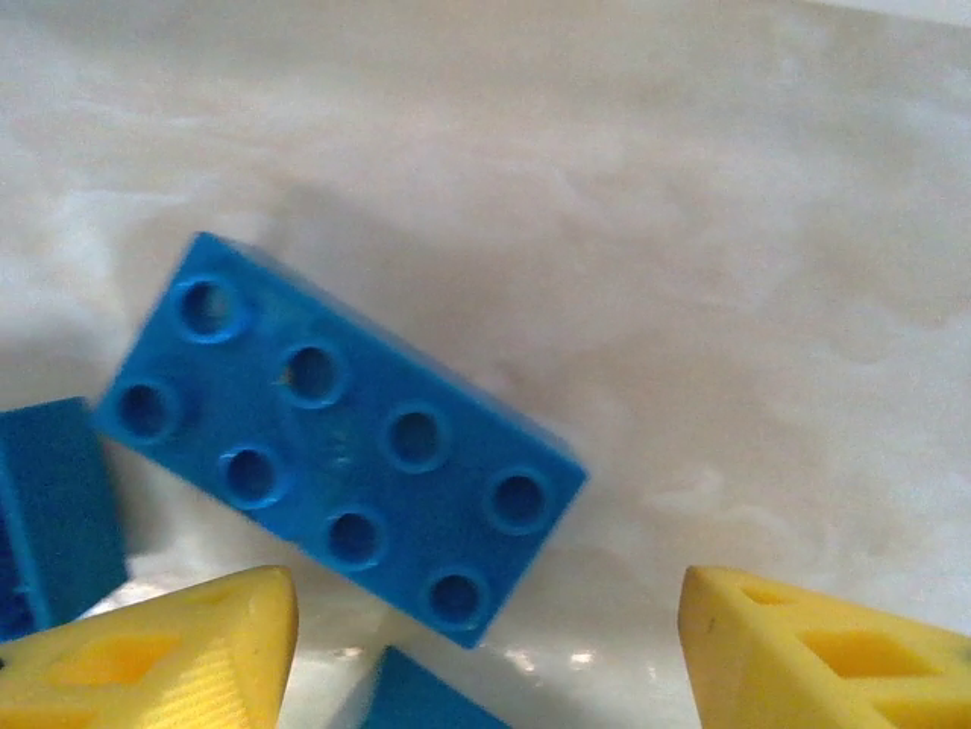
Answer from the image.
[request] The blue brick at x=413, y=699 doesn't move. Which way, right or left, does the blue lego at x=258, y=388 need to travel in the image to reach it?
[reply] Right.
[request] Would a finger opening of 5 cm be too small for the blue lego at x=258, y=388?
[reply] No.
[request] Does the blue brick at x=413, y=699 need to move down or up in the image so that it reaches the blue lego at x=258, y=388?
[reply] Up.
